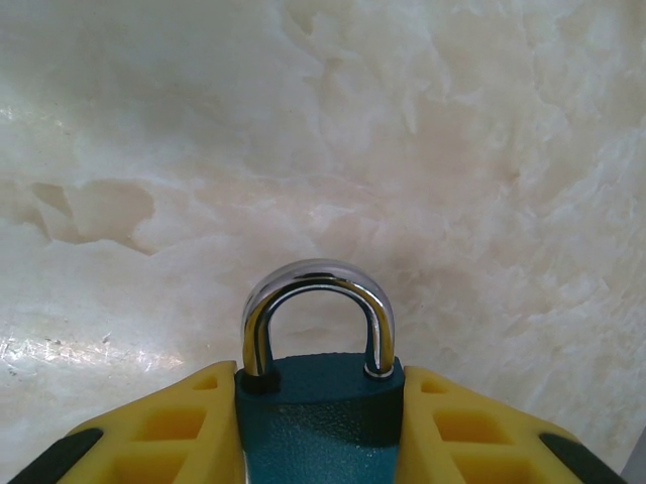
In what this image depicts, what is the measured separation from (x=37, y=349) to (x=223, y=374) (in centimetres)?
11.1

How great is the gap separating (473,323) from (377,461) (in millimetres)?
201

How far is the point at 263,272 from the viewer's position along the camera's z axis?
184 mm

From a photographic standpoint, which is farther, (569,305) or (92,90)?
(569,305)

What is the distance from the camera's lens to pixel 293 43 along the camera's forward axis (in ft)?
0.525

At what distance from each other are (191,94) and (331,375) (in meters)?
0.118

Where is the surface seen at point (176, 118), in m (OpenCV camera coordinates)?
(-0.053, -0.048, 0.150)

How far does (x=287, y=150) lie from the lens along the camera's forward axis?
172 millimetres

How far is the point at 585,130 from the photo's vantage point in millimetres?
255

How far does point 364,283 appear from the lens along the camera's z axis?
0.258 feet

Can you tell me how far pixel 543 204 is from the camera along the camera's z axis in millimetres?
258

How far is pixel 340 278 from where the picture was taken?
7.7 cm

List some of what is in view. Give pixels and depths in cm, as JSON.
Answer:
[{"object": "teal padlock", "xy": [318, 417], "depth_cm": 7.9}, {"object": "chrome shackle", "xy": [315, 287], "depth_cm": 7.8}]

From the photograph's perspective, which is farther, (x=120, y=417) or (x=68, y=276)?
(x=68, y=276)

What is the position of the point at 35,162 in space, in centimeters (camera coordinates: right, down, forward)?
(-9.6, -2.8, 13.5)

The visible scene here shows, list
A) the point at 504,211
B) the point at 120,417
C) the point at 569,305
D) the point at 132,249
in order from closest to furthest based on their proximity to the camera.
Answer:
the point at 120,417 < the point at 132,249 < the point at 504,211 < the point at 569,305

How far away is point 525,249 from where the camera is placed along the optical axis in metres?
0.263

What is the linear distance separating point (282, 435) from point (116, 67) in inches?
5.17
